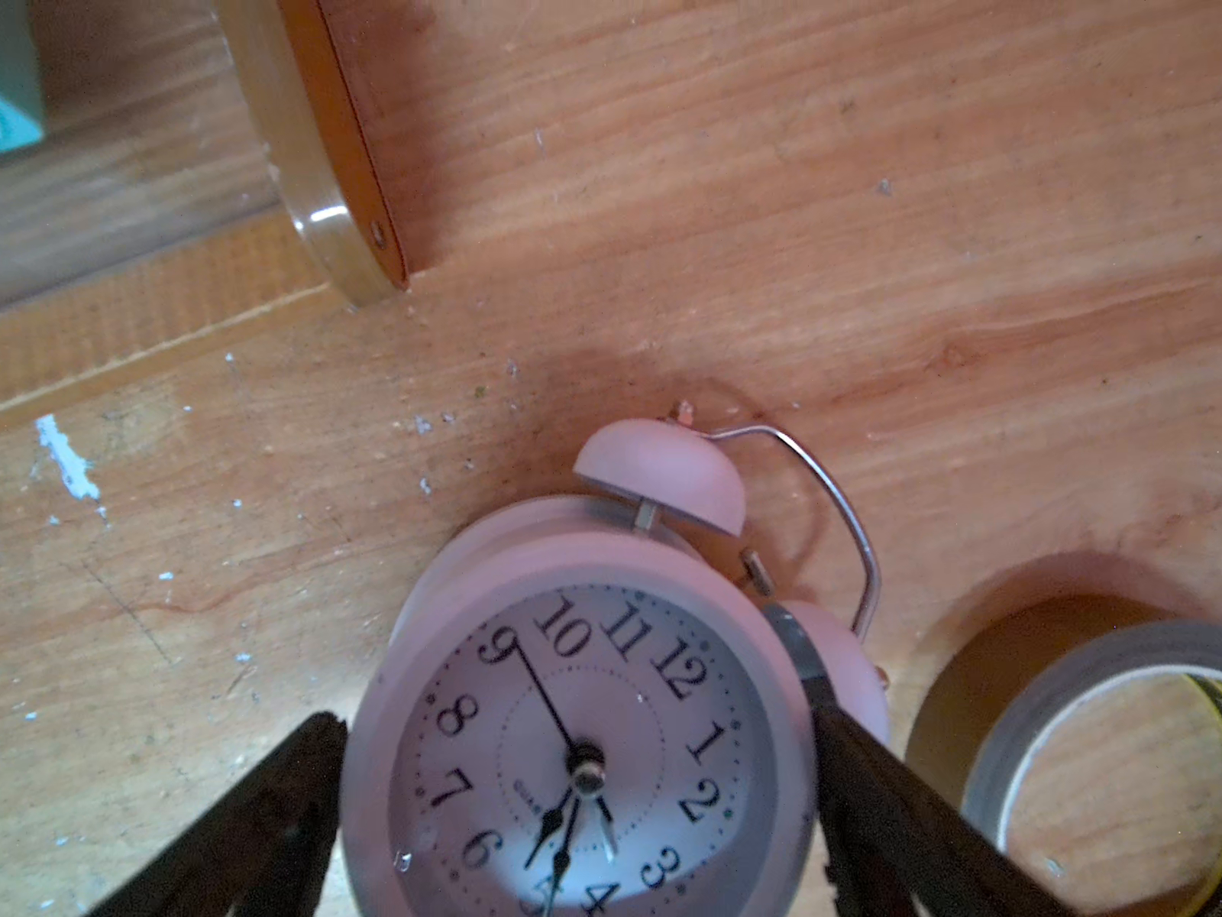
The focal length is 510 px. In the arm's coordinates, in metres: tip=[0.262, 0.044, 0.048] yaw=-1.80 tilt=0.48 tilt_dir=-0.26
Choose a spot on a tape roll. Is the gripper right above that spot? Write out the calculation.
Tape roll: at (1095, 659)
Going straight down, the gripper lands at: (578, 740)
Gap right in the picture ~ 0.119 m
Gap up in the picture ~ 0.006 m
Picture right, in the arm's axes = (cos(yaw), sin(yaw)) = (cos(-1.80), sin(-1.80)) = (-0.227, -0.974)
Picture up, in the arm's axes = (-sin(yaw), cos(yaw)) = (0.974, -0.227)
Move = gap right * picture right + gap up * picture up = 0.119 * (-0.227, -0.974) + 0.006 * (0.974, -0.227) = (-0.021, -0.117) m
Goal = tip + move = (0.262, 0.044) + (-0.021, -0.117) = (0.241, -0.073) m
Distance to move = sqrt((-0.021)**2 + (-0.117)**2) = 0.119 m
Lined up (within 0.02 m)? 0.119 >= 0.02, so no
